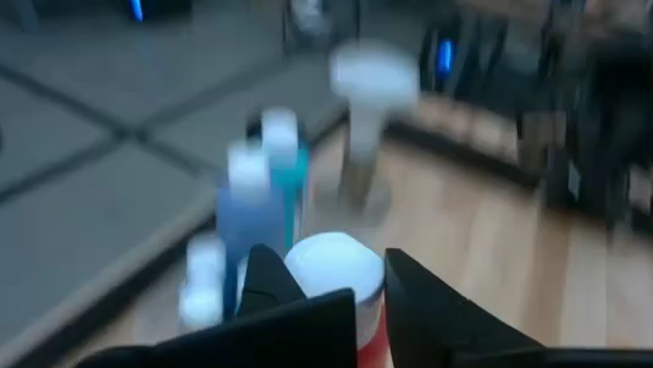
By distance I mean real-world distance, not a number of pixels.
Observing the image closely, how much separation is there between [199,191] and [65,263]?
546mm

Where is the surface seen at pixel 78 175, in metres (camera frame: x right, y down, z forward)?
(-1.060, -0.035, 1.764)

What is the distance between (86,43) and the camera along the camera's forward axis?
9.229 ft

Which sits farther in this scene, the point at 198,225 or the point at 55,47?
the point at 55,47

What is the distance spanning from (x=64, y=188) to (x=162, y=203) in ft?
1.343

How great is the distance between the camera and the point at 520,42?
9.951 feet

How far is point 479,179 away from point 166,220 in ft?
4.429

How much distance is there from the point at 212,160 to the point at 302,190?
1686mm

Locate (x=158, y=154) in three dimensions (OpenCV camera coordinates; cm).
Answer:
(-79.1, -13.6, 192.4)

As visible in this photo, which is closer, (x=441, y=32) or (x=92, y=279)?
(x=92, y=279)

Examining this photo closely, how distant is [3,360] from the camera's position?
11.96 inches

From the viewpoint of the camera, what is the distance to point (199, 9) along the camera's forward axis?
355.7 centimetres

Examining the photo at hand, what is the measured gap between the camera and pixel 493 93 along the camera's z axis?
89.57 inches

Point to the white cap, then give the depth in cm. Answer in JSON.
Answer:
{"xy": [333, 267], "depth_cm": 9.9}

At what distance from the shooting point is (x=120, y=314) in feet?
1.155

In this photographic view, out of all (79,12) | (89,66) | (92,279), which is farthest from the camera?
(79,12)

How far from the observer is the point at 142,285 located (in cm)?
36.6

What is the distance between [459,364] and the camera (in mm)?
54
